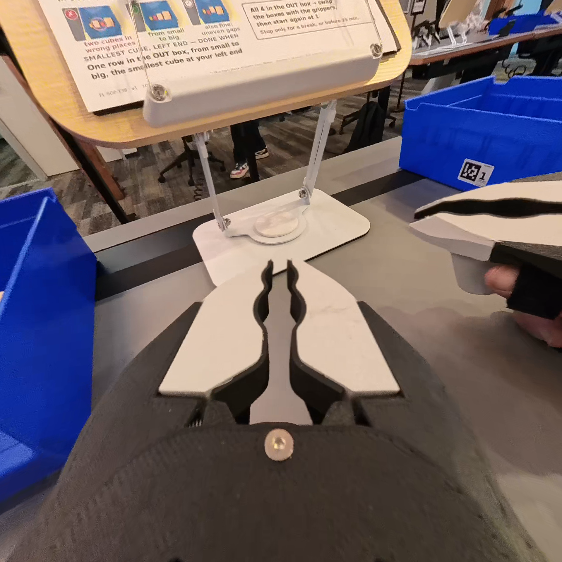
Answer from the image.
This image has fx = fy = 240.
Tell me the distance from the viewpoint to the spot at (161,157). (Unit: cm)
300
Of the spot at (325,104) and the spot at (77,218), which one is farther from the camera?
spot at (77,218)
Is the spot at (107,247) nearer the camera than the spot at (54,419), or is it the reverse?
spot at (54,419)
